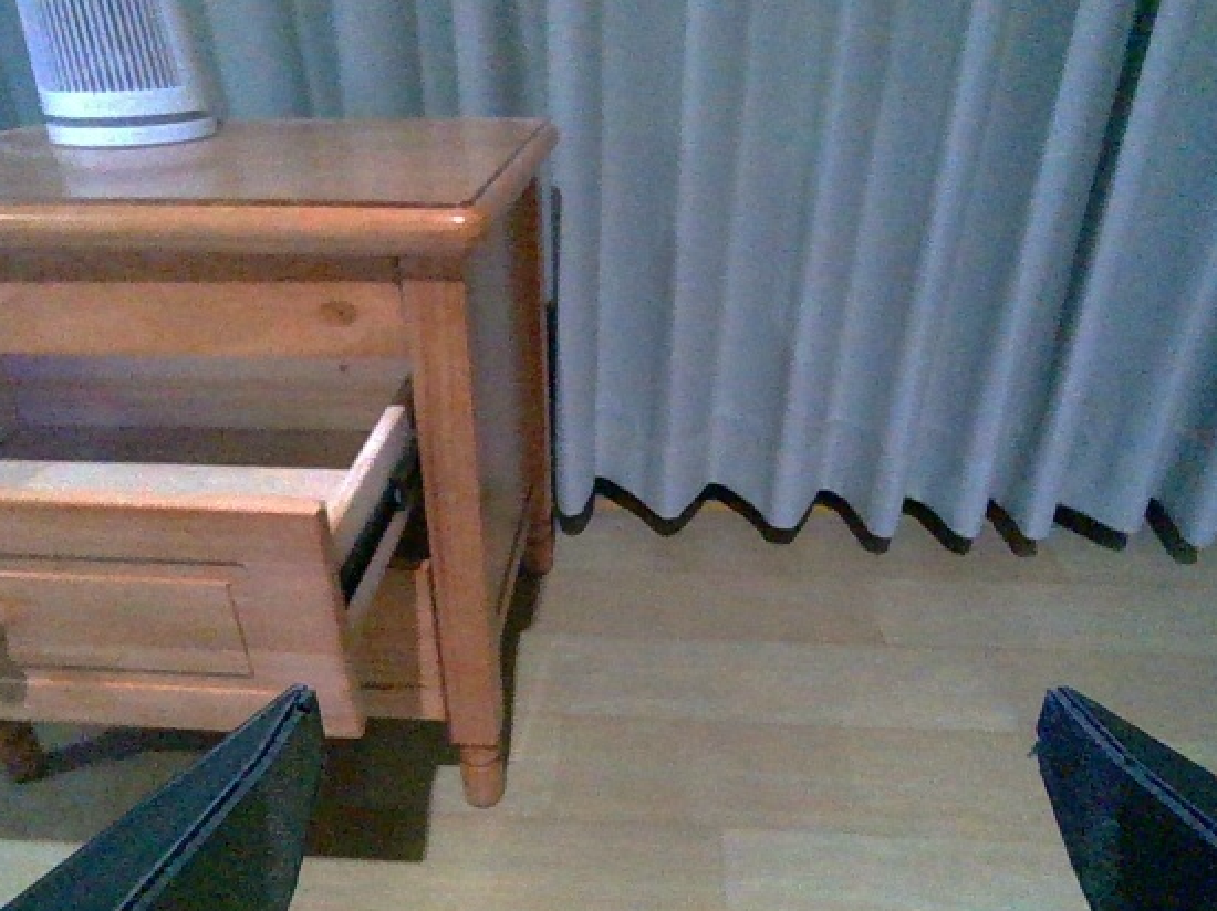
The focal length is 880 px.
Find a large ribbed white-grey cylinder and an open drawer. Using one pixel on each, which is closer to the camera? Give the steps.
Large ribbed white-grey cylinder: at (111, 60), depth ≈ 64.0 cm
Open drawer: at (116, 613), depth ≈ 42.5 cm
Depths: 42.5 < 64.0
Answer: open drawer
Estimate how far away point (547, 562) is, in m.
1.063
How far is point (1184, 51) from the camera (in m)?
0.811
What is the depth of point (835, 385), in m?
1.042
